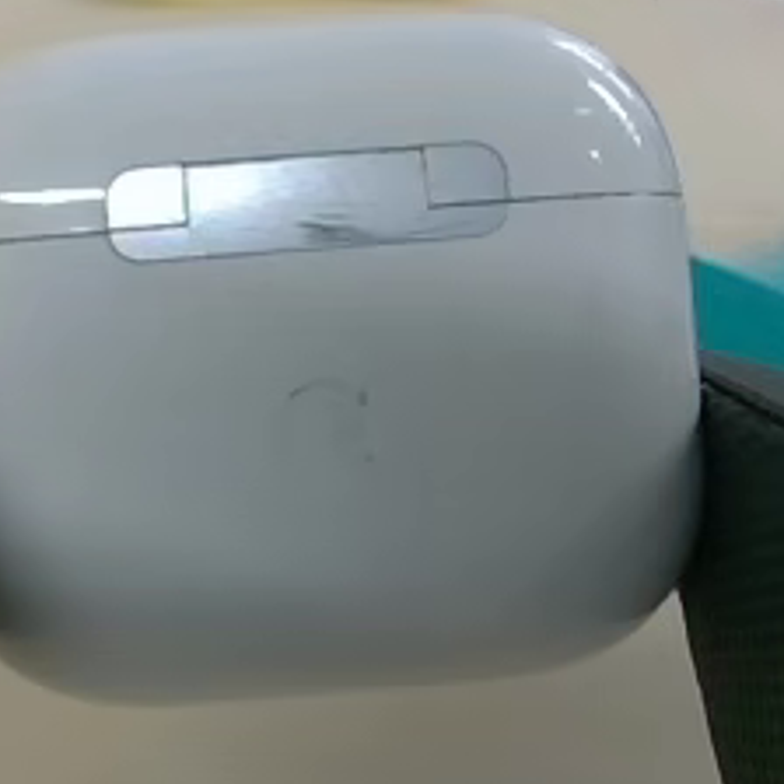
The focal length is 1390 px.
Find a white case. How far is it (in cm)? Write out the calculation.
Position in the image: (306, 313)
Endpoints: (284, 29), (331, 688)
Apparent size = sqrt((331 - 284)**2 + (688 - 29)**2) = 661 px
Physical size ~ 4.4 cm
Distance from the camera = focal length * physical size / apparent size = 1390 * 4.4 / 661 = 9.3 cm
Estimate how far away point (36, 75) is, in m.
0.091
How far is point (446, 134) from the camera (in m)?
0.088
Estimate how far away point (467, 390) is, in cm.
8.8
